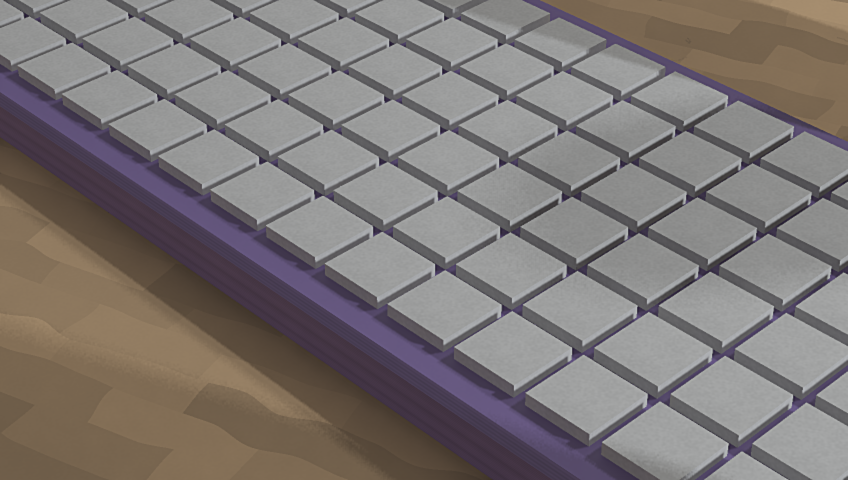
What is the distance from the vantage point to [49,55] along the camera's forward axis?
437 millimetres

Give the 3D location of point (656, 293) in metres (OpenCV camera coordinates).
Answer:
(0.046, 0.011, 0.356)

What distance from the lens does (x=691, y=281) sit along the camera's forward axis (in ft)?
1.194

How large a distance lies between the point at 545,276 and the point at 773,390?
0.054m

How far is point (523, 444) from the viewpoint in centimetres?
32.5

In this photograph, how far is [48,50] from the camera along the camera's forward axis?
44.2 cm

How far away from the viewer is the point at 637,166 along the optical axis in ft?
1.309

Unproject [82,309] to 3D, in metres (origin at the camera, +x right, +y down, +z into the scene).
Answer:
(-0.073, 0.015, 0.382)

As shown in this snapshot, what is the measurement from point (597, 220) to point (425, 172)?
0.041 m

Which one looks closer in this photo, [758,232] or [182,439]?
[182,439]

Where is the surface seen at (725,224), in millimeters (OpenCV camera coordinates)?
(63, -3, 375)

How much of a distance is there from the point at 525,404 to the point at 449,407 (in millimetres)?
14

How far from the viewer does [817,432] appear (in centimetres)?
32.2

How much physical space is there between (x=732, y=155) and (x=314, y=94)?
9.9 centimetres

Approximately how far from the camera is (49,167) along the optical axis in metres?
0.421

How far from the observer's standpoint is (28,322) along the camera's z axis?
0.378 meters

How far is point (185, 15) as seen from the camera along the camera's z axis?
0.453m

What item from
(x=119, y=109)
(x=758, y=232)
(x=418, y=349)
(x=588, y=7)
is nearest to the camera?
(x=418, y=349)

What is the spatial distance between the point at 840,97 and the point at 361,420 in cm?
16.8

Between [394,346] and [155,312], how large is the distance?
61 mm

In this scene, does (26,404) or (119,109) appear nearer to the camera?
(26,404)

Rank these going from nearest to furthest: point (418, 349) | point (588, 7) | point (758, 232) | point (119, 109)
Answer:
point (418, 349) → point (758, 232) → point (119, 109) → point (588, 7)

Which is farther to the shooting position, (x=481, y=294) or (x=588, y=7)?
(x=588, y=7)
